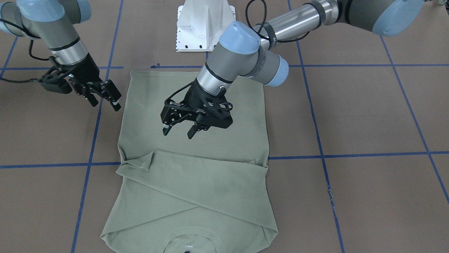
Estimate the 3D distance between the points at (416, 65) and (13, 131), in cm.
162.0
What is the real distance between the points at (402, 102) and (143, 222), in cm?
105.4
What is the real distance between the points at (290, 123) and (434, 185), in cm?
52.3
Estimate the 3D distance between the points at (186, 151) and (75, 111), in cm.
43.7
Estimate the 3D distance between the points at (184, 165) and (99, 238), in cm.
32.5
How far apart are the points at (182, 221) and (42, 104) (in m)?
0.67
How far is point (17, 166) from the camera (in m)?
0.80
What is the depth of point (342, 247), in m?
0.73
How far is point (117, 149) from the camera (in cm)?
83.2
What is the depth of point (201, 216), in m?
0.75
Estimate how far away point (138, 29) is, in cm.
106.9
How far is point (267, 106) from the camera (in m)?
0.93
